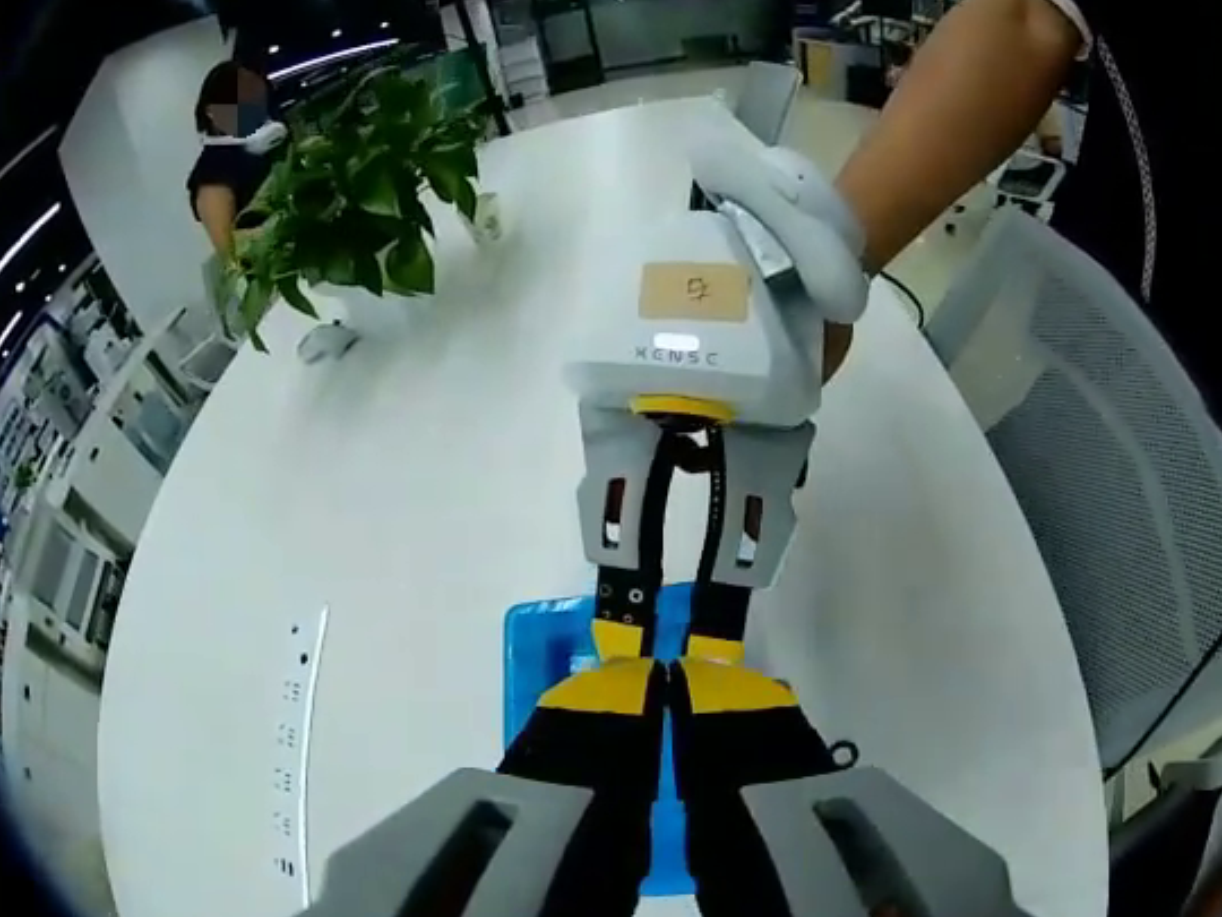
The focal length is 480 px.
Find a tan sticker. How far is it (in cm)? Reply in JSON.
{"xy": [677, 293], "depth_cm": 10.8}
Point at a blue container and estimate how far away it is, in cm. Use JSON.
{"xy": [546, 632], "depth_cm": 27.4}
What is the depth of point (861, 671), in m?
0.25
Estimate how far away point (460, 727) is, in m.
0.26
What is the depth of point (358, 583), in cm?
33.6
